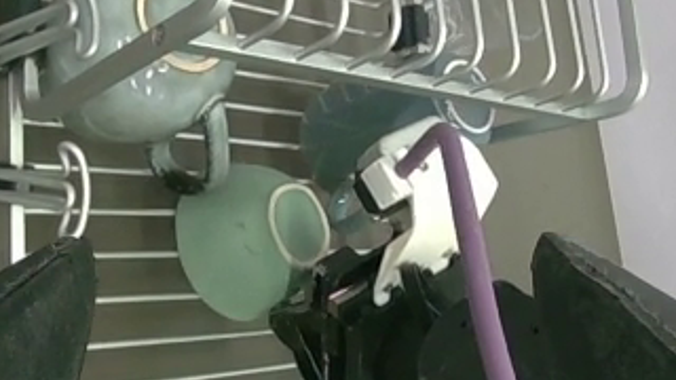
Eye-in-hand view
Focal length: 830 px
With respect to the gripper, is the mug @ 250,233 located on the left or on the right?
Left.
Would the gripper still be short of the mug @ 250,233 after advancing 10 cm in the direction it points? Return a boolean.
True
